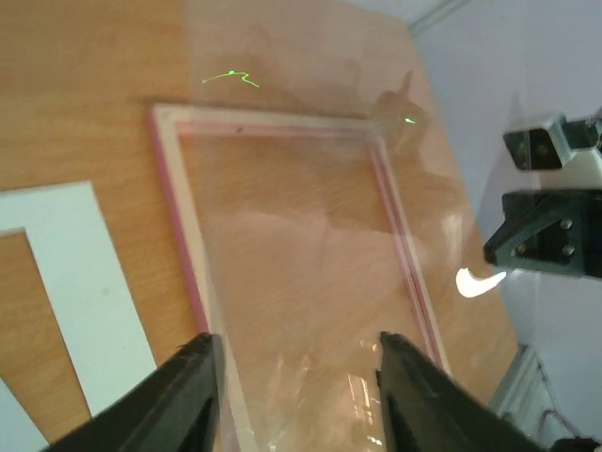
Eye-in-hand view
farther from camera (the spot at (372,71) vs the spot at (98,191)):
The spot at (372,71)
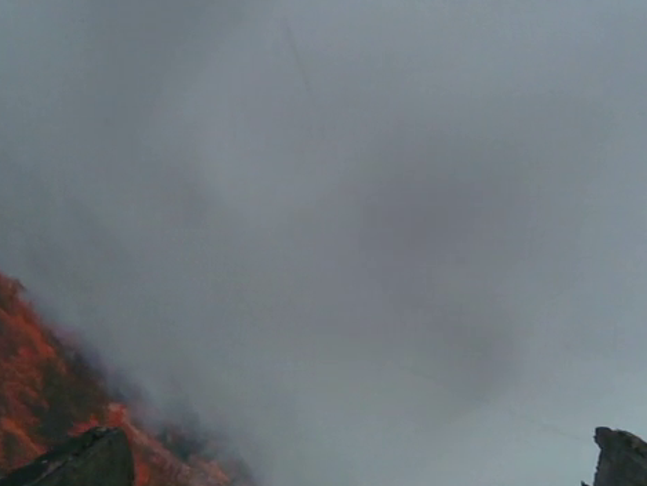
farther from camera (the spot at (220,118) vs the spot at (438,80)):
The spot at (220,118)
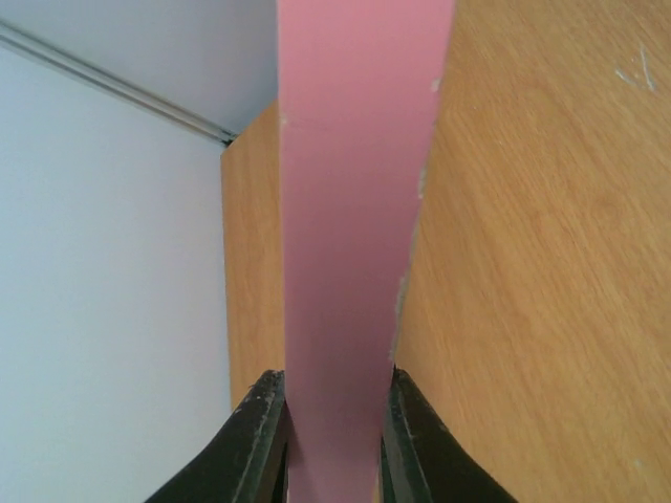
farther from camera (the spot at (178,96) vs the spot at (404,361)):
The spot at (178,96)
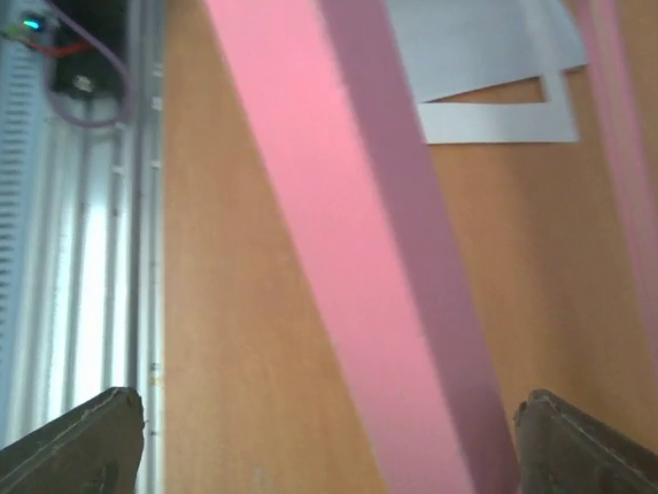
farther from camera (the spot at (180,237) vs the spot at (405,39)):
The spot at (405,39)
